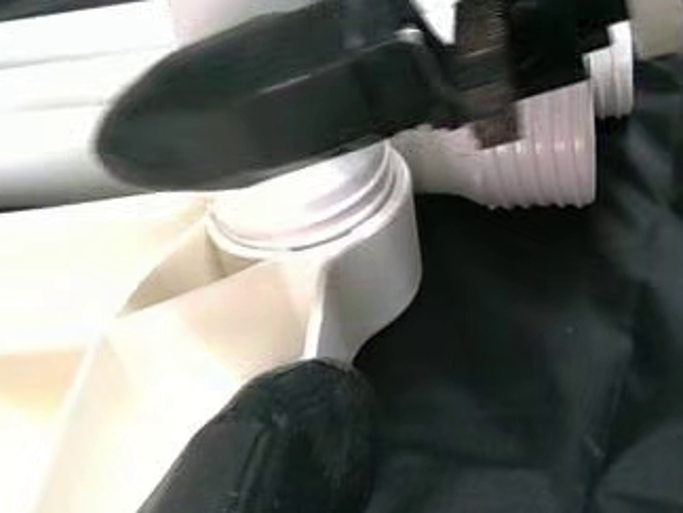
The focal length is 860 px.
Give an estimate of the distance between the spot at (587, 338) and the corner socket at (317, 224). Measure in millimetres.
76 mm.

What's the distance from my viewpoint to the corner socket at (317, 224)? Measure in millimetres.
203 mm.

Find the depth of the spot at (222, 138). Measure in millimetres.
160 mm.

How far off is the spot at (431, 296) from whoever took this picture? Measure in millimetres.
242 mm.

